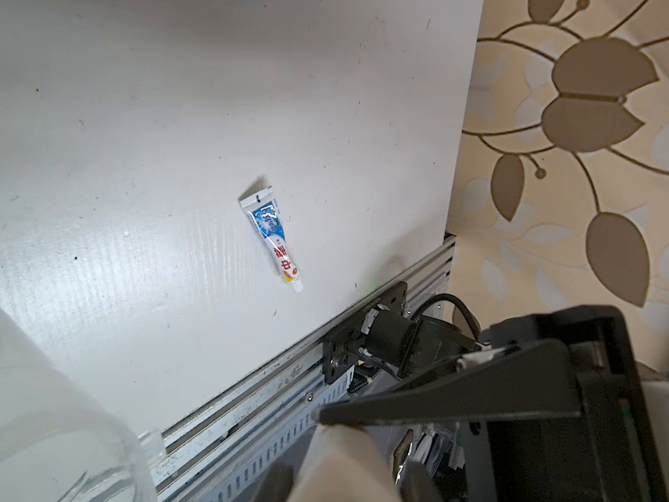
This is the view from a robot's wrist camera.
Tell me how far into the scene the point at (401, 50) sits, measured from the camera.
0.43 metres
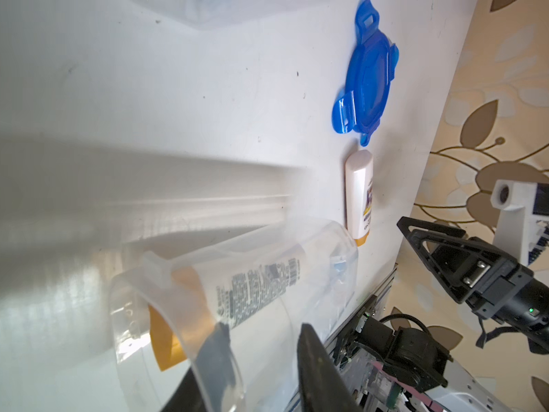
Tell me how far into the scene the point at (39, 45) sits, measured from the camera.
0.07 metres
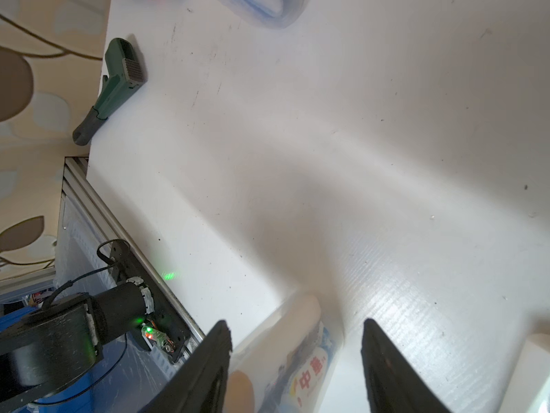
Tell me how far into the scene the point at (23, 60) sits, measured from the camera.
0.37 metres
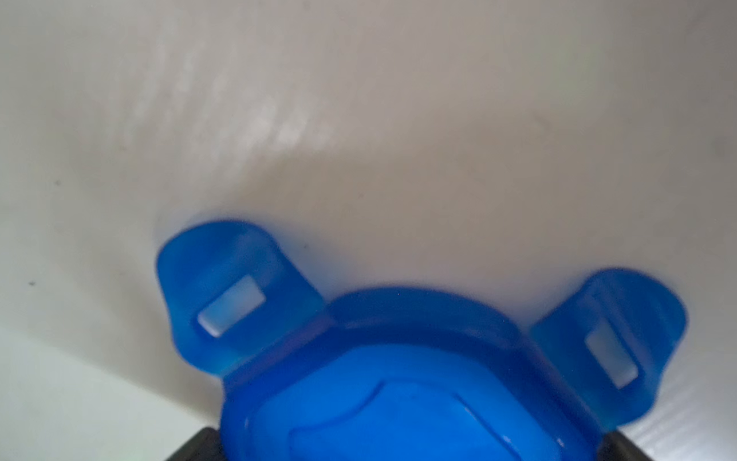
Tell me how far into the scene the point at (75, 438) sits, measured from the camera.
0.11 metres
